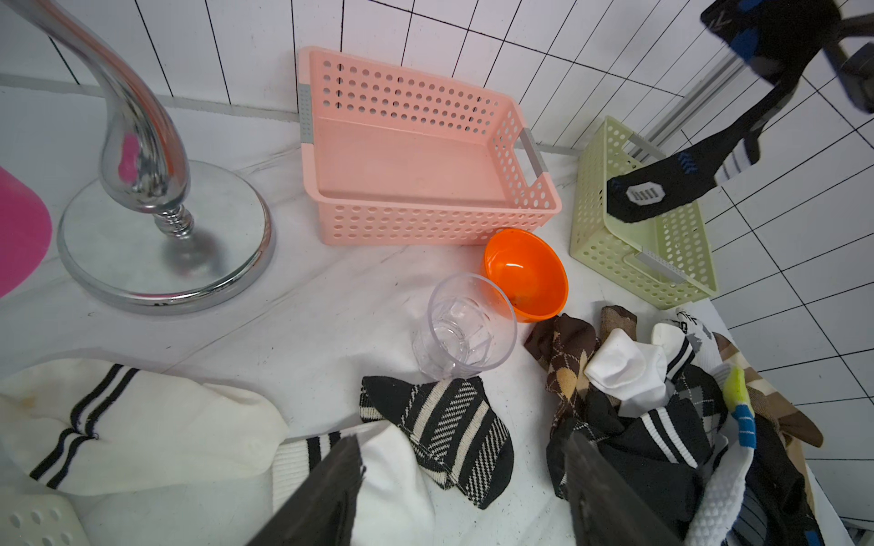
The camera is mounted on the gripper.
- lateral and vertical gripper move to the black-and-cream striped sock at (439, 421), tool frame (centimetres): left: 1.1, then down: 14.3
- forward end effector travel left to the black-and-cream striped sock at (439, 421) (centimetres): 12.4
